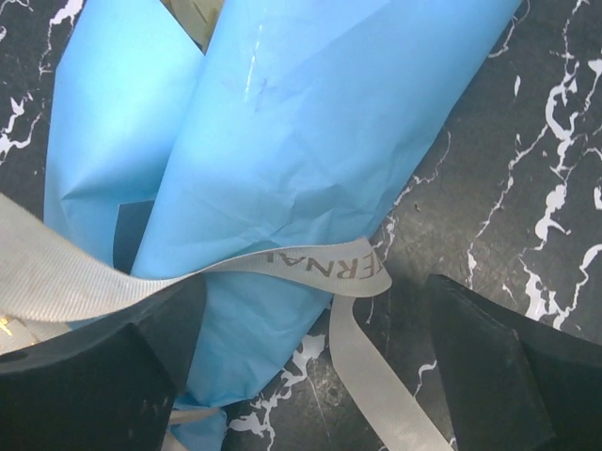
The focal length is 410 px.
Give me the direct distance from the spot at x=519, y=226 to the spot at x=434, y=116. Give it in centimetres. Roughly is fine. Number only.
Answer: 9
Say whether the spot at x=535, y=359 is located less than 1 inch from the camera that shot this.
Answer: no
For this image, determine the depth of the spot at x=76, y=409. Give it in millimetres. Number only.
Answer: 72
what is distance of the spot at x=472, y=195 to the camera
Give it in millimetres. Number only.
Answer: 203
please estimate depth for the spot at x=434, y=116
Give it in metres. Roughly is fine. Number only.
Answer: 0.14
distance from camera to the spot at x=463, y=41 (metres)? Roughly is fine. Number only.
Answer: 0.13
